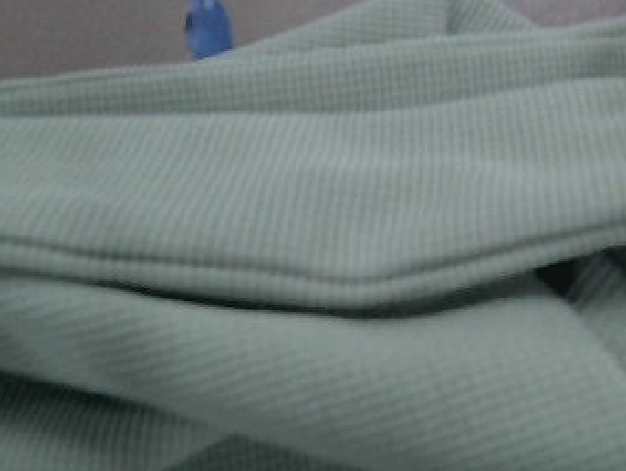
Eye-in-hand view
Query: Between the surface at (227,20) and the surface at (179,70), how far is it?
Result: 22 mm
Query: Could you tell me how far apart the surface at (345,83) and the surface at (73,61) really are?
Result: 69 mm
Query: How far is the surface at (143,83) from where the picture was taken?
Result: 206 mm
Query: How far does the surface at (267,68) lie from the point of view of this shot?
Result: 202 mm
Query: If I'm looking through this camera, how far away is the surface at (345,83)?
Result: 199 mm
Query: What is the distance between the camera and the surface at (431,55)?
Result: 201 mm
